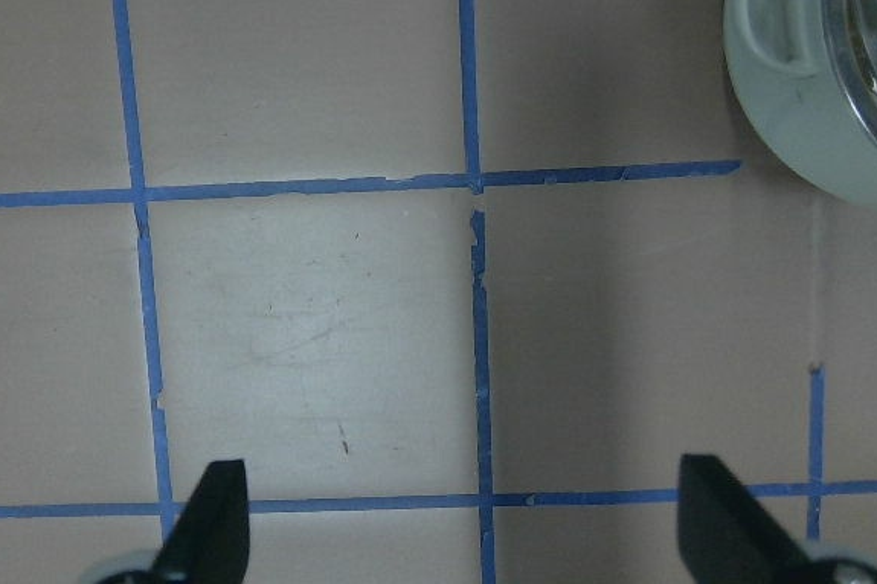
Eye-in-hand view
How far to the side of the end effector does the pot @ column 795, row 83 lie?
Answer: I'd say 21.0 cm to the right.
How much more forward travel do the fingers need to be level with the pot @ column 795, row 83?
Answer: Close to 24.9 cm.
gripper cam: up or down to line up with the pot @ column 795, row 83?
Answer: Up.
